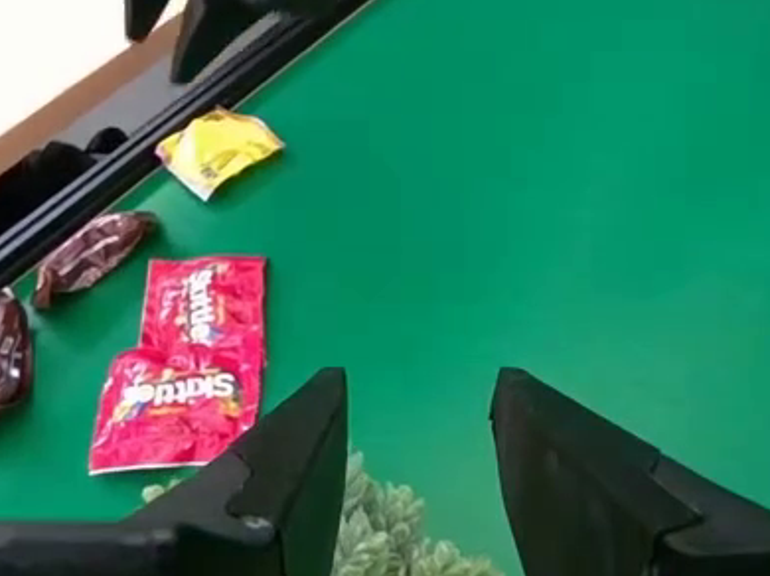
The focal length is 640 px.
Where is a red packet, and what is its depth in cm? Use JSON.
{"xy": [182, 391], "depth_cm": 32.5}
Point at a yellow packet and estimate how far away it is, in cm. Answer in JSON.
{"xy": [226, 141], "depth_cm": 44.8}
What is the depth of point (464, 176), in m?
0.408
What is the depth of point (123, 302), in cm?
38.5
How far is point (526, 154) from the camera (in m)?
0.413
